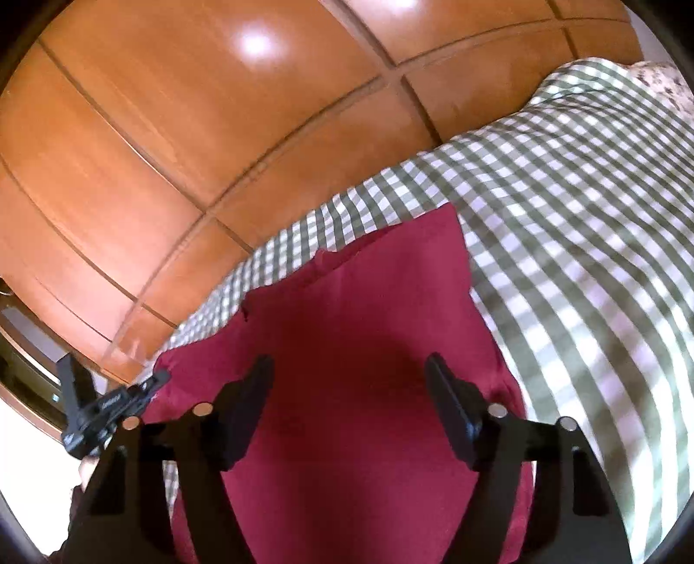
Operator: Work out how far the surface at (381, 68) is from the camera's viewpoint.
Robot: 11.1 inches
Operator: Do you think the surface at (451, 411) or the surface at (388, 122) is closer to the camera?
Robot: The surface at (451, 411)
Operator: Estimate the distance that separates the surface at (180, 286) and the surface at (346, 150).
Robot: 19.1 inches
Operator: What's the distance from my viewpoint to the surface at (180, 286)?
Robot: 21.9 inches
Operator: Is the gap between the camera and the surface at (235, 121) smaller than 8 inches?
Robot: No
Operator: Is the camera closer to the surface at (543, 152) than to the surface at (346, 150)?
Robot: Yes
Operator: Estimate, in the real 3D scene, the distance from the surface at (543, 152) to the surface at (388, 122).
Robot: 9.2 inches
Operator: Give the 3D distance separating the surface at (381, 68) and the surface at (235, 121).
Robot: 9.1 inches
